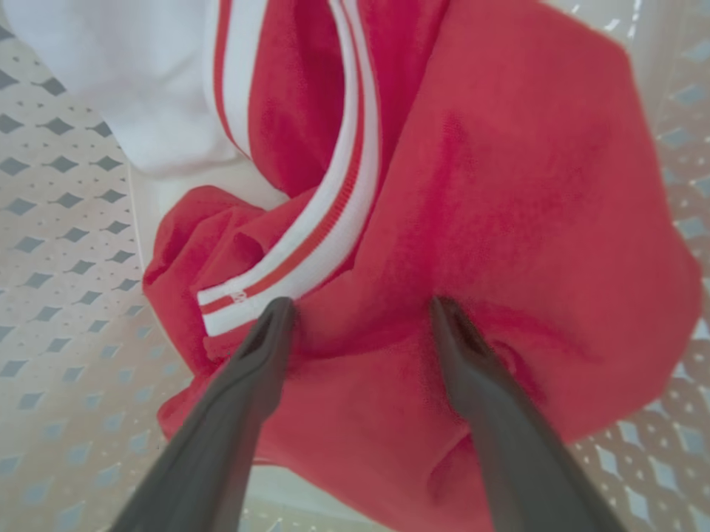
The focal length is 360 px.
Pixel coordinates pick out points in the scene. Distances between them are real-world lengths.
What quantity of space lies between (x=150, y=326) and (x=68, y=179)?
0.259ft

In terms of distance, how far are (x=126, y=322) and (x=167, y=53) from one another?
0.391ft

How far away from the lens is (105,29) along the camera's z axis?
0.114 meters

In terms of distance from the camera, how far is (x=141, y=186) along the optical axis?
0.161 metres

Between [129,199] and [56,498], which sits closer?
[56,498]

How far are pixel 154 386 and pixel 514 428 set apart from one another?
0.166 m

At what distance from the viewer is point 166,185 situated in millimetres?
163

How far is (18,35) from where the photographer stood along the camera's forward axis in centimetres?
10.4

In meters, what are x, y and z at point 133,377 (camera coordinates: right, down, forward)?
(-0.102, 0.051, 0.170)

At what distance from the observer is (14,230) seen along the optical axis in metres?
0.123

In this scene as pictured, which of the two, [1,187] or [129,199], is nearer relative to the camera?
[1,187]

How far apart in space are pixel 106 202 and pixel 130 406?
0.089 metres

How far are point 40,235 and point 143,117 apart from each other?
0.058 metres

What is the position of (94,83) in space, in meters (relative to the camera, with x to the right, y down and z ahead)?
(-0.092, -0.064, 0.126)

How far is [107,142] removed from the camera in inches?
5.65

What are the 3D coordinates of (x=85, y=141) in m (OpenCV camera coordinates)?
(-0.101, -0.047, 0.136)

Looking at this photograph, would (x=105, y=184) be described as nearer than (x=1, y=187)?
No

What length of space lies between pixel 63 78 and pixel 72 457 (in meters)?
0.137

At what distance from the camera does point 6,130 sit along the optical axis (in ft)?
0.369

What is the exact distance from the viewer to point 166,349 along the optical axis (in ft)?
0.608

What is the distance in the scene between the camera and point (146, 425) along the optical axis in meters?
0.160
